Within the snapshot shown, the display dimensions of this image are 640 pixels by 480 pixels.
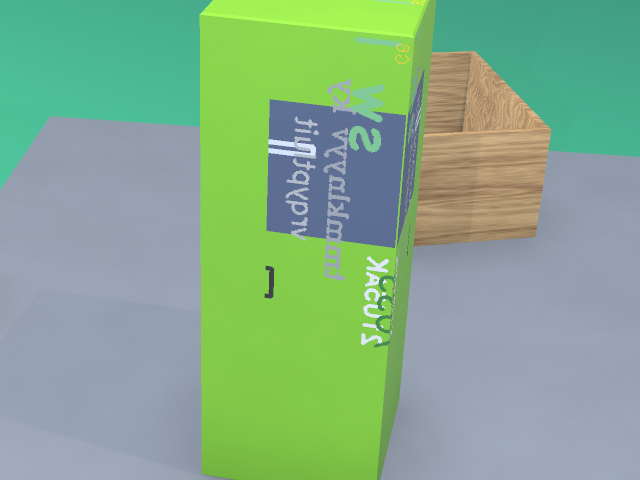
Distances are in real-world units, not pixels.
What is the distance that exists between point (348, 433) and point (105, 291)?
0.198m

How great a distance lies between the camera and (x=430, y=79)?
76.6 cm

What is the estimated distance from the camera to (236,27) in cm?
40.4

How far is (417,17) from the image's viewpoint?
0.409 m

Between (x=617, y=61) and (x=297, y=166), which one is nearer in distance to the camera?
(x=297, y=166)

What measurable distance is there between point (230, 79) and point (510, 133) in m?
0.279

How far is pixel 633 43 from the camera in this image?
0.999m

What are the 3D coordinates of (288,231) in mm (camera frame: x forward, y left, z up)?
(437, 11, 3)

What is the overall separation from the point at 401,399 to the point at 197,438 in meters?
0.096

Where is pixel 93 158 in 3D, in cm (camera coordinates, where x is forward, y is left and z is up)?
(76.0, 14.2, 5.1)

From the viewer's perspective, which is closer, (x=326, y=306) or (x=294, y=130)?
(x=294, y=130)

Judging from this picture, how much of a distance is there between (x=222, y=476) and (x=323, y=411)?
0.189 ft

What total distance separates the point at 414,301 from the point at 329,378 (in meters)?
0.171

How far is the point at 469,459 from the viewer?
20.32 inches

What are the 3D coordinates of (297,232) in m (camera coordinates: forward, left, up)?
(0.436, 0.008, 0.003)

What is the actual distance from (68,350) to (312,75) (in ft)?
0.758

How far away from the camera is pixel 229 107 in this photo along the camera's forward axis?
0.418 metres

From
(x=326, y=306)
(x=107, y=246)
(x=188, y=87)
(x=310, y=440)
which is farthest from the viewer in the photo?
(x=188, y=87)

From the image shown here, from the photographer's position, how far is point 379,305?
1.456 feet

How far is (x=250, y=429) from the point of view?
0.483 metres

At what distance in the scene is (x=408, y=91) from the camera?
0.402 m

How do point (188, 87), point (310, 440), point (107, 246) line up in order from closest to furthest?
point (310, 440) < point (107, 246) < point (188, 87)
